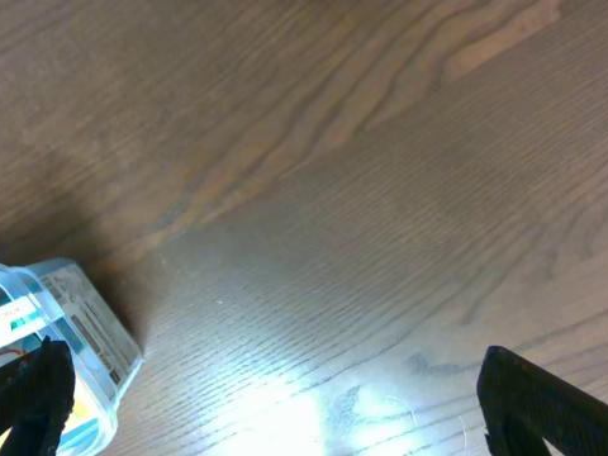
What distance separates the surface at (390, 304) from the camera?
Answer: ~341 millimetres
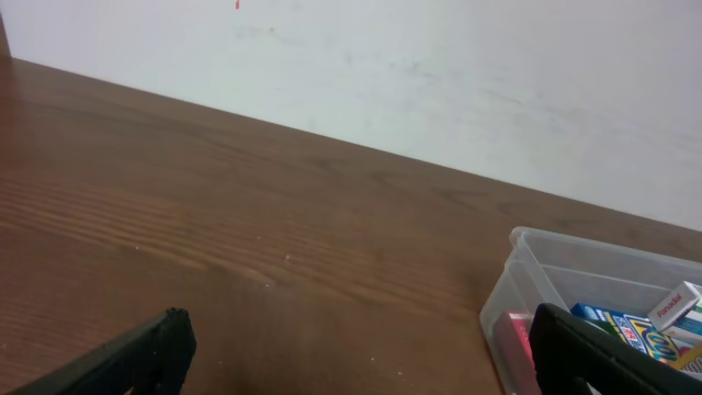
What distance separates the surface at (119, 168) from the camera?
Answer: ~401 millimetres
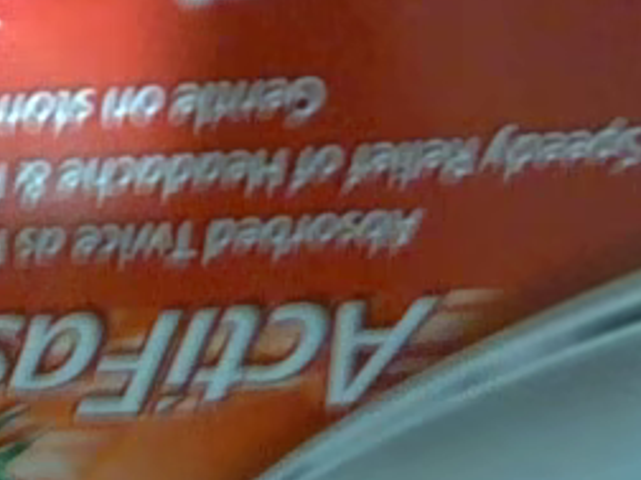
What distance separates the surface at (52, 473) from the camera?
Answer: ~62 millimetres
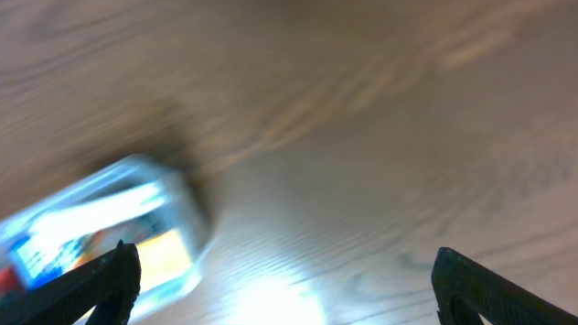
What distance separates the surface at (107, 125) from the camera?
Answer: ~356 millimetres
